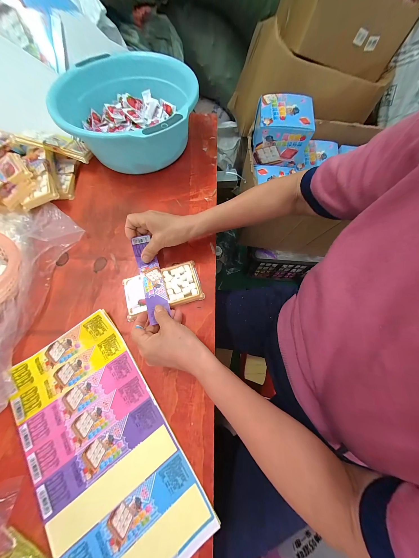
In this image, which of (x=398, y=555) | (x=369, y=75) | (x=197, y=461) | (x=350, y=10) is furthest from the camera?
(x=369, y=75)

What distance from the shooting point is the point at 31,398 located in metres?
0.26

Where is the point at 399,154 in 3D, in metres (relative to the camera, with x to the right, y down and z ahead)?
(0.185, -0.122, 0.172)

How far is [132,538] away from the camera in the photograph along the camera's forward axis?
213mm

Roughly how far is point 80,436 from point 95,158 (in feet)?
1.80

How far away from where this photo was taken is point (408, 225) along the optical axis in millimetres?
163

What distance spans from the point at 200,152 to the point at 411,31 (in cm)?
85.1

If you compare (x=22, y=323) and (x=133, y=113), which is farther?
(x=133, y=113)

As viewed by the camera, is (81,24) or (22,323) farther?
(81,24)

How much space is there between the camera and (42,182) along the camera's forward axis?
367mm

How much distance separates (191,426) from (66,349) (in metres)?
0.24

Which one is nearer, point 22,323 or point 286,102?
point 22,323

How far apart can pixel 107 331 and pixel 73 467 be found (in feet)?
0.57

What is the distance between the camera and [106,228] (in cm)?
37.6

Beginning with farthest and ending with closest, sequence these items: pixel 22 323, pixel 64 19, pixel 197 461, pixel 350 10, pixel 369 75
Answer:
pixel 369 75 > pixel 350 10 > pixel 64 19 > pixel 22 323 > pixel 197 461

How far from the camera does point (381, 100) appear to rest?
72.8cm

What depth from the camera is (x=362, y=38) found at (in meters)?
0.57

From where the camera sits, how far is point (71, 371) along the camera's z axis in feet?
0.92

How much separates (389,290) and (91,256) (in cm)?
45.3

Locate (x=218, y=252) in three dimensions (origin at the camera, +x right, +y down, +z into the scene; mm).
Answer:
(44, -127, 851)

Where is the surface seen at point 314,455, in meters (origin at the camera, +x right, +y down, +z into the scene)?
(0.113, 0.190, 0.190)

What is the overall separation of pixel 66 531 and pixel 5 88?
88.3 centimetres

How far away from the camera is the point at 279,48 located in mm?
593
